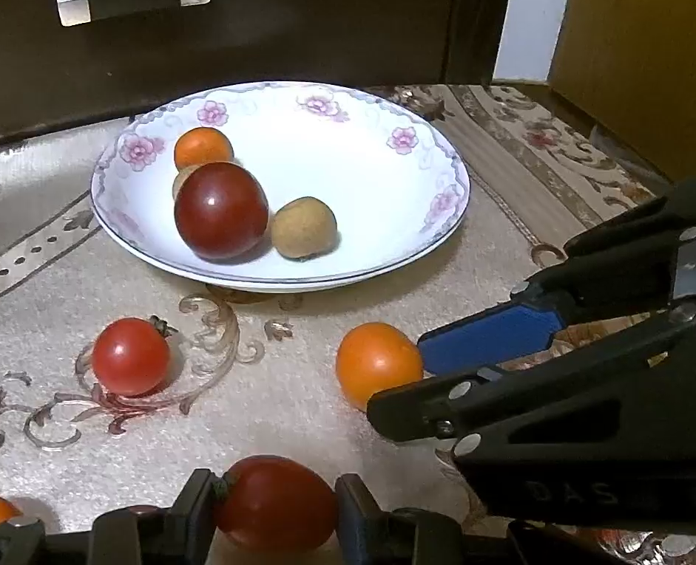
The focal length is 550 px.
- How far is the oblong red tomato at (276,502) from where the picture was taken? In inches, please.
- 4.9 in
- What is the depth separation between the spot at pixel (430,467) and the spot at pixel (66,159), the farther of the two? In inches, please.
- 4.5 in
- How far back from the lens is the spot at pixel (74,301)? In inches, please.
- 8.7 in
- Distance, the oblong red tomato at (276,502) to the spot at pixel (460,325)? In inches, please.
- 3.5 in
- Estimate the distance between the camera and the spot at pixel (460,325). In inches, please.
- 7.2 in
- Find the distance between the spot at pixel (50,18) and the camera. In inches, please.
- 10.5 in
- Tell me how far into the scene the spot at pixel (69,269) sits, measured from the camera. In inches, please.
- 9.3 in
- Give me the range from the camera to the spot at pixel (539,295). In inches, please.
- 6.5 in
